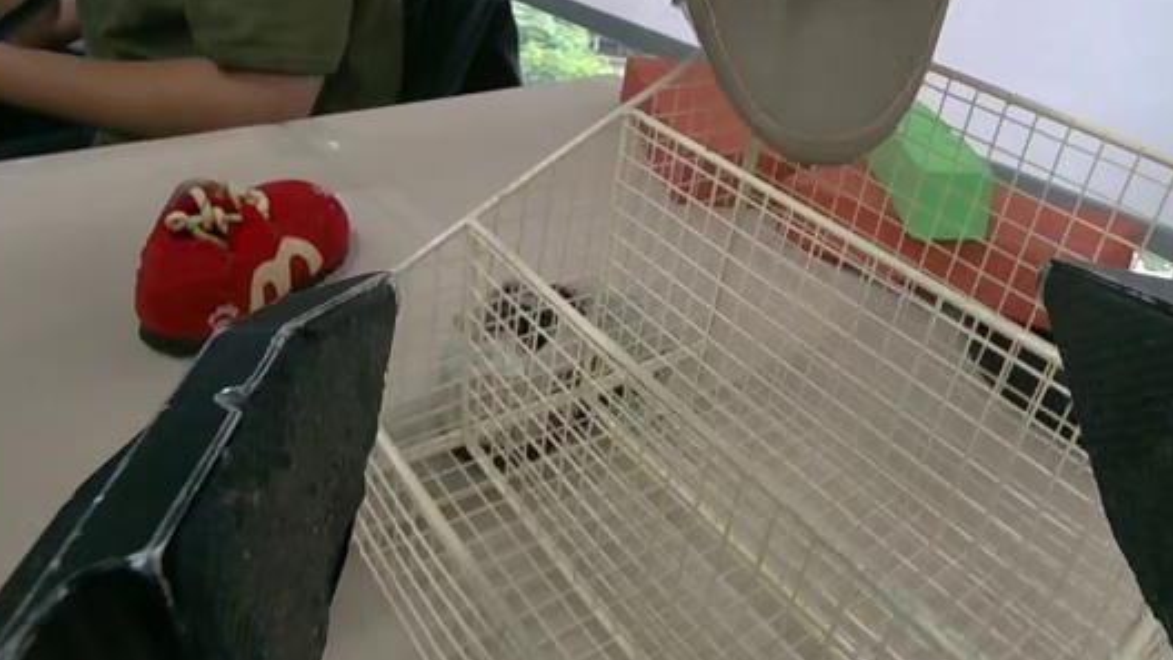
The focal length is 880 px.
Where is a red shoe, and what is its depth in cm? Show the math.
Location: (227, 252)
Edge pixels: (137, 298), (324, 192)
Apparent span = √((324 - 137)² + (298 - 192)²) = 215 px
Actual span ≈ 10.6 cm
Distance = focal length · actual span / apparent span = 880 · 10.6 / 215 = 43.4 cm
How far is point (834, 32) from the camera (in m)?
0.239
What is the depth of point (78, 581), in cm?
5.5
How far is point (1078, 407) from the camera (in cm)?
9.2
